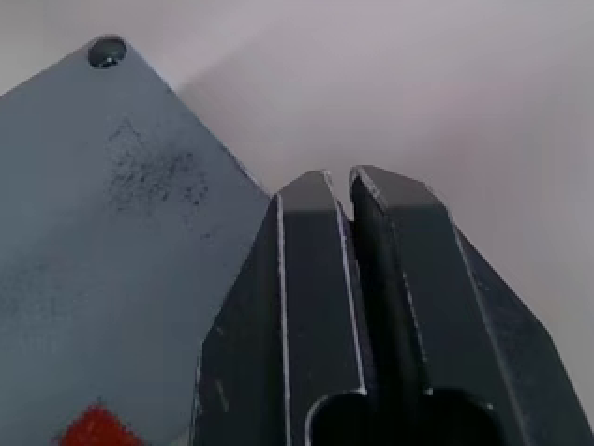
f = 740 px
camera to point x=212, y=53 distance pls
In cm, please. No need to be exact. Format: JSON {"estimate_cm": 20}
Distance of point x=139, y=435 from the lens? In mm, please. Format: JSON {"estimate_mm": 101}
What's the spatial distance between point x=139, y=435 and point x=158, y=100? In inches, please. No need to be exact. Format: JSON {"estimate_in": 2}
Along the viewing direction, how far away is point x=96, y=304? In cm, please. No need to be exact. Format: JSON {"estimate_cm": 11}
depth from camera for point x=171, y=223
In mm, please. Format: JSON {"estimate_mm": 116}
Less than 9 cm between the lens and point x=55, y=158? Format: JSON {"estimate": false}
